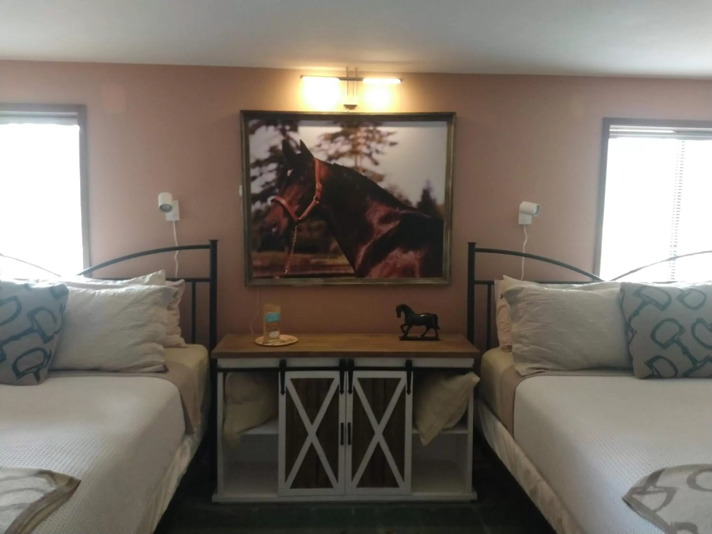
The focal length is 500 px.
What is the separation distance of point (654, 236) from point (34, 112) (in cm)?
348

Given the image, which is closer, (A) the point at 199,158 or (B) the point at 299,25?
(B) the point at 299,25

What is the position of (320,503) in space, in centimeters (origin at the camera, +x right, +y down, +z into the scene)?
(-16, 111, 236)

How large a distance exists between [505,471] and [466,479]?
20cm

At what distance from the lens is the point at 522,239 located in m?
2.81

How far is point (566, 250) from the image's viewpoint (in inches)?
111

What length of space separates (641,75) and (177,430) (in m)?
2.92

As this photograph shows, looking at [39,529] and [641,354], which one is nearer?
[39,529]

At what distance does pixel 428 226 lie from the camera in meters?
2.73

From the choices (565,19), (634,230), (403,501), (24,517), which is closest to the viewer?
(24,517)

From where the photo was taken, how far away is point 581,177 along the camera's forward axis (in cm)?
280

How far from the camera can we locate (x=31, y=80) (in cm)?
261

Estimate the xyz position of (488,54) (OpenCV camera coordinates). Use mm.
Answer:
(643, -1033, 2443)

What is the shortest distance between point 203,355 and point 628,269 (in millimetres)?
2411

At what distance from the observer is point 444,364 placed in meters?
2.36

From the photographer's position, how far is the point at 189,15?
2016 mm

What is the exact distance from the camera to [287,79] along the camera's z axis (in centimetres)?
267

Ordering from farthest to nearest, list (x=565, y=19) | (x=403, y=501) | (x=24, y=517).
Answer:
(x=403, y=501), (x=565, y=19), (x=24, y=517)

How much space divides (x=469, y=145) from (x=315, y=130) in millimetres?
844

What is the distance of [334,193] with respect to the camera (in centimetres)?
270

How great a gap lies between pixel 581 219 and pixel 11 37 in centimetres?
298

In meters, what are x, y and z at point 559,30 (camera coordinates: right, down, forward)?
(0.87, -1.00, 2.13)
